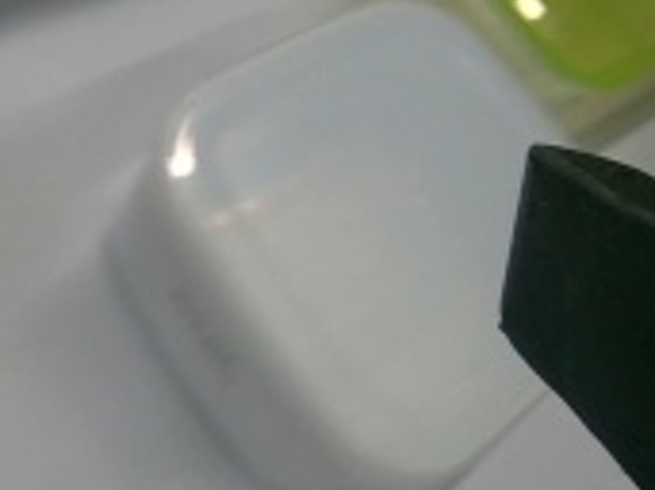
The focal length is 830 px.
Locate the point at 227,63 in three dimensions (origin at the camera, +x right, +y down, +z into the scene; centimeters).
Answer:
(-3.7, -6.6, 30.0)

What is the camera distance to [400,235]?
21.8 cm

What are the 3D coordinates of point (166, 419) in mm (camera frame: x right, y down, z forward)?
(-46, 50, 237)

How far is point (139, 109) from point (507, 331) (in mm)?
186

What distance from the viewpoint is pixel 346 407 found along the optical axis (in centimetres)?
18.9

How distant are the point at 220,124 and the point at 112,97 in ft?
0.273

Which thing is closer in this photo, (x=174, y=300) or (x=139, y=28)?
(x=174, y=300)

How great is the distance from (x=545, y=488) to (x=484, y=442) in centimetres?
9.9

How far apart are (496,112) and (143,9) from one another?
5.04 inches

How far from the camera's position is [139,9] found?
291 mm

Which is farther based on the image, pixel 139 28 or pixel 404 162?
pixel 139 28

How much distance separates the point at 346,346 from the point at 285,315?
0.016 m

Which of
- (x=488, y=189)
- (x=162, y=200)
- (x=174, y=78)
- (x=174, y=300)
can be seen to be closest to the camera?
(x=162, y=200)

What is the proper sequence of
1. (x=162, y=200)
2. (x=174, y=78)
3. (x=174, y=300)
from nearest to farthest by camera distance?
1. (x=162, y=200)
2. (x=174, y=300)
3. (x=174, y=78)

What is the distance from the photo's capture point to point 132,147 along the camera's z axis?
0.874ft

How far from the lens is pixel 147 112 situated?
27.5 cm

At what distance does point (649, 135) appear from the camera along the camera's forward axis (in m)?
0.398

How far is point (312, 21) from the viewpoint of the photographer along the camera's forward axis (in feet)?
1.079

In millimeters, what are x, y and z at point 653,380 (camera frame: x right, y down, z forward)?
(32, 14, 93)

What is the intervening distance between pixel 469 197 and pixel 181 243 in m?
0.083

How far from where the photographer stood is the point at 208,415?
0.795ft

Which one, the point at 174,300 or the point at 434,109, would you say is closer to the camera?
the point at 174,300

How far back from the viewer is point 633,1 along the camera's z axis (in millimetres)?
351
